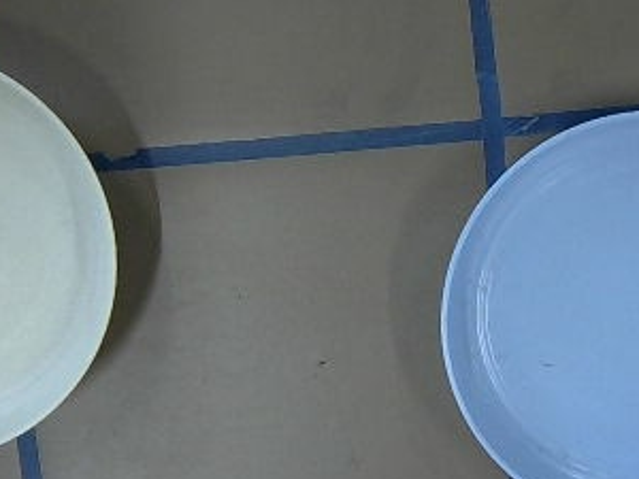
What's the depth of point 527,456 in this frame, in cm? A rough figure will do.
49 cm
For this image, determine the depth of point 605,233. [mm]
470 mm
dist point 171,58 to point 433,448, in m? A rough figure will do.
0.23 m
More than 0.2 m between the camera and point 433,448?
yes
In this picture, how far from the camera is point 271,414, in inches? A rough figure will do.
20 in
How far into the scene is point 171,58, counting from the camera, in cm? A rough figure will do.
49 cm
